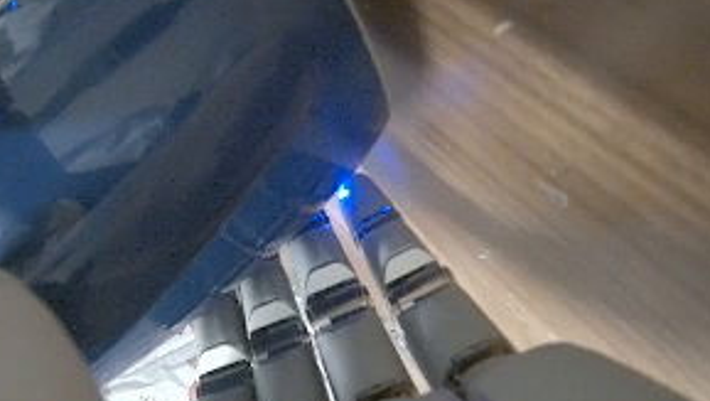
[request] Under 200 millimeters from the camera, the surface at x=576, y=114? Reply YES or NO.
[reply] YES
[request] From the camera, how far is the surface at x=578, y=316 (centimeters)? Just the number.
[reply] 14.6
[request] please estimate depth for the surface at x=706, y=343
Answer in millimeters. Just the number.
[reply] 112
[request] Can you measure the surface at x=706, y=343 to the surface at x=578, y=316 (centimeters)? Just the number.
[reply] 3.5
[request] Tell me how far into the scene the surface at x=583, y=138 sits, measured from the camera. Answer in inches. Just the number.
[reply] 4.4
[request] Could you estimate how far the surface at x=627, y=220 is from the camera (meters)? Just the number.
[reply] 0.114
